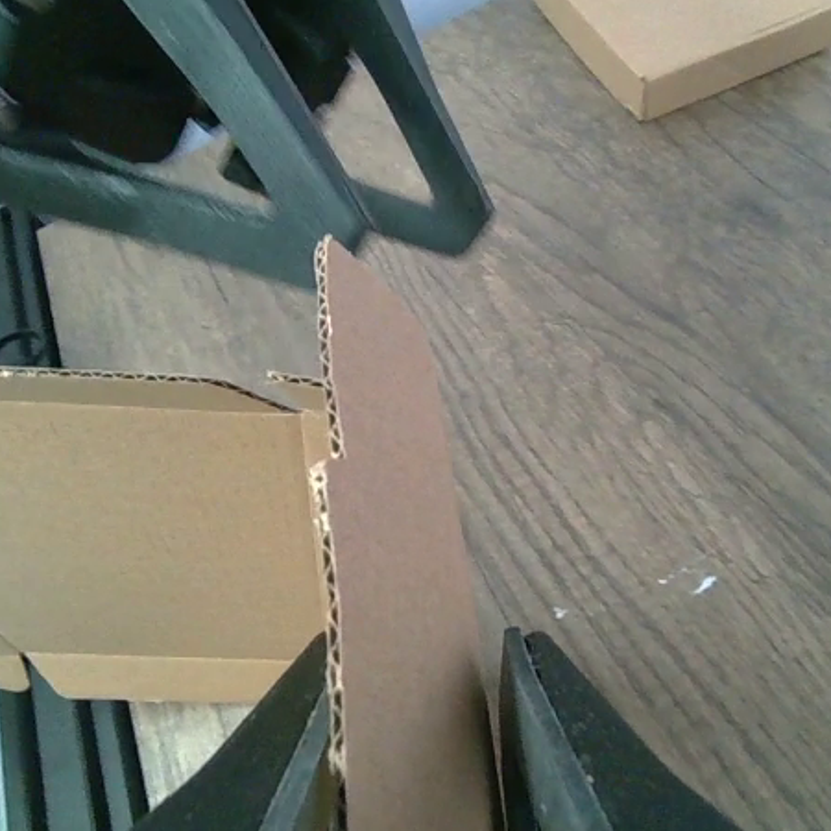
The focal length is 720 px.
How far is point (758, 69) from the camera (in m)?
0.47
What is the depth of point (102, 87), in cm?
14.4
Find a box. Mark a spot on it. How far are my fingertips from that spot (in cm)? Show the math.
Where the fingertips would meet: at (431, 673), depth: about 9.5 cm
Box: at (667, 39), depth: about 47.1 cm
Forward = object depth - fingertip depth = 47.1 - 9.5 = 37.6 cm
Right of the fingertips: about 16.2 cm
Down from the fingertips: about -28.1 cm
Total distance = sqrt(forward^2 + right^2 + down^2) = sqrt(37.6^2 + 16.2^2 + (-28.1)^2) = 49.7 cm
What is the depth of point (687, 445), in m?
0.35
